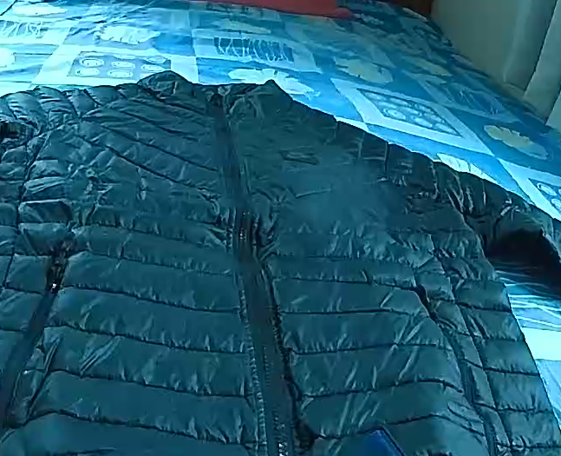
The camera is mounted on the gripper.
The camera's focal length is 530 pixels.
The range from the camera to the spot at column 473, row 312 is 464 mm.
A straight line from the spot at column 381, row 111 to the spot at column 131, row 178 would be 527 mm long.
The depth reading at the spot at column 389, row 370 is 365 mm.
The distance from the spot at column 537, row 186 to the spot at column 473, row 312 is 445 mm.
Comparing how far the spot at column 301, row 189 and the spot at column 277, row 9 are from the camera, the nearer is the spot at column 301, row 189.
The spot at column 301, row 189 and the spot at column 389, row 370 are 246 mm apart.
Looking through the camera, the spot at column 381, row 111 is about 886 mm away.
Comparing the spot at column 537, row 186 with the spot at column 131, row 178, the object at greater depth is the spot at column 537, row 186.
